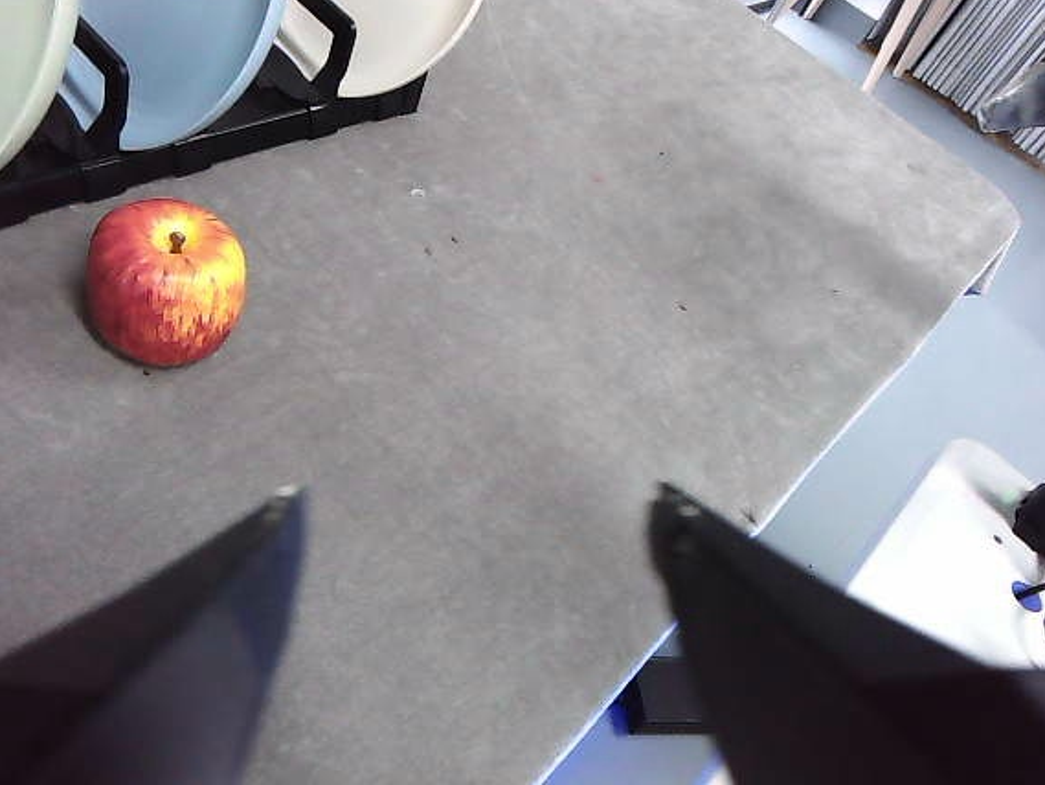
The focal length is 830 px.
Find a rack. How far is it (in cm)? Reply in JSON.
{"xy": [72, 164], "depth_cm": 45.6}
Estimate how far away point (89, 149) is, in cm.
46.1
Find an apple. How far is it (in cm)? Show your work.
Position in the image: (166, 261)
Opposite edges: (166, 199), (166, 366)
Size in pixels = 366 − 199 = 167 px
True size ≈ 7.9 cm
Distance = focal length × true size / size in pixels = 830 × 7.9 / 167 = 39.3 cm
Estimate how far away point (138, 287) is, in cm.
37.3
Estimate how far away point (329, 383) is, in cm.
43.7
